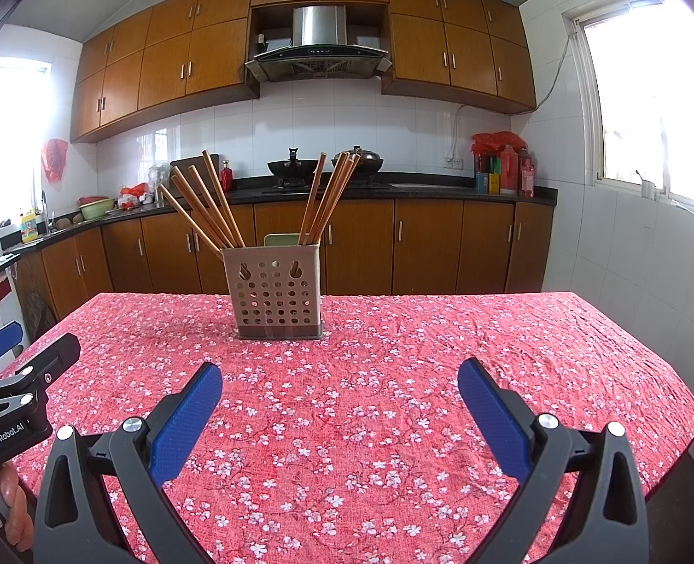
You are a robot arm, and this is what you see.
For this image, determine the depth of the surface at <315, 144>. (in feet)
roughly 5.7 ft
Is it the surface at <518, 209> or the surface at <296, 145> that's closer to the camera?
the surface at <518, 209>
Give me the range from the camera to the surface at <160, 203>. (in feet)
roughly 5.1 ft
camera to the surface at <396, 287> distance pls
(in feet)
roughly 5.2 ft
how far away is the surface at <227, 235> from the camera in this shot
(in feet)
roughly 1.1 ft
Is the surface at <164, 408> less than 0.13 ft from the camera?
no
Let me check the distance from the surface at <518, 209> to the surface at <315, 144>. (in feet)
roughly 4.5 ft
